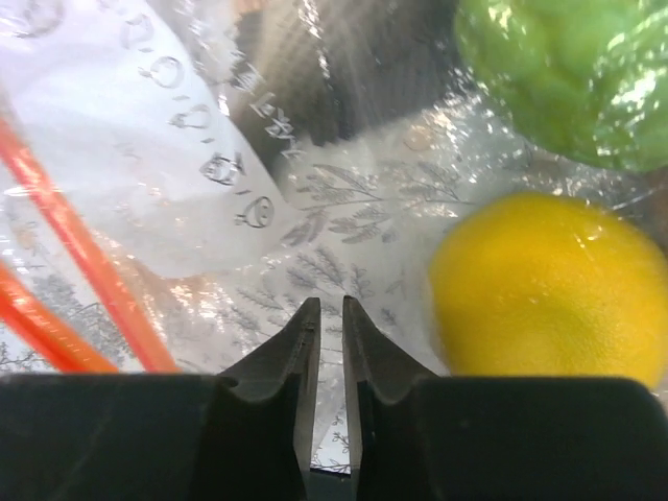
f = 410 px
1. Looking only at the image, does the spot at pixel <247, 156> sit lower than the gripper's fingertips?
no
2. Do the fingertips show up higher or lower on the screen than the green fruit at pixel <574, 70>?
lower
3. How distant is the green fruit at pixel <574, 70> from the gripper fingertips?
101 mm
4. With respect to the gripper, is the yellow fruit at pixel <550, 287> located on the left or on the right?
right
